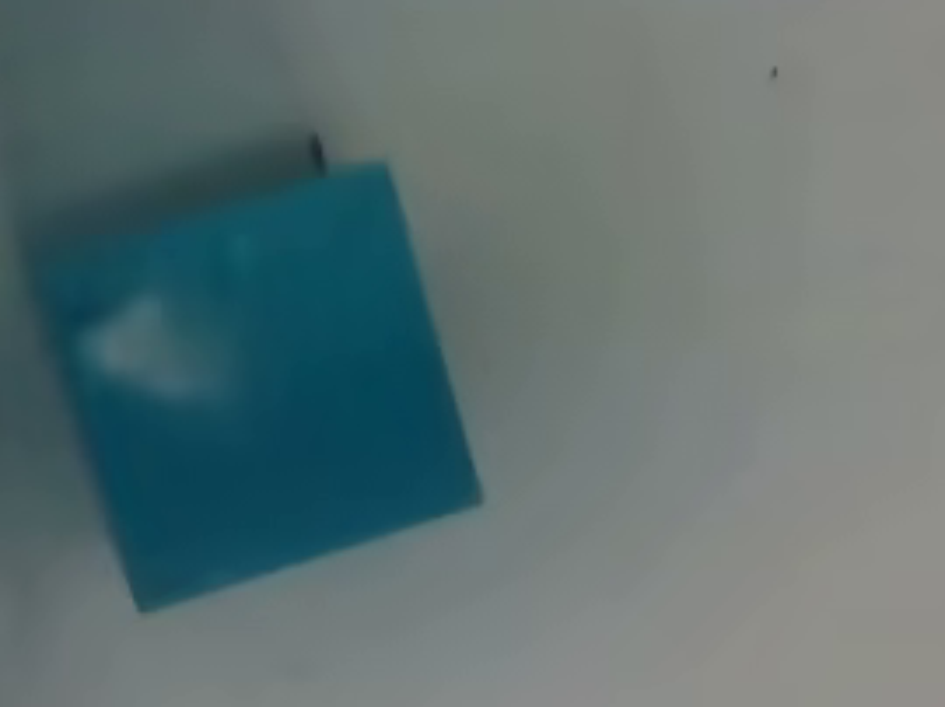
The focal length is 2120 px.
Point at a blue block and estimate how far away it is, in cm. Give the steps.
Location: (250, 351)
Opposite edges: (207, 210), (306, 556)
Apparent span = sqrt((306 - 207)**2 + (556 - 210)**2) = 360 px
Physical span ~ 3.9 cm
Distance from the camera = focal length * physical span / apparent span = 2120 * 3.9 / 360 = 23.0 cm
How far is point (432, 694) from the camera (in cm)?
27.3
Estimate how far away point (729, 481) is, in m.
0.276
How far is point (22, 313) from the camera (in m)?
0.268
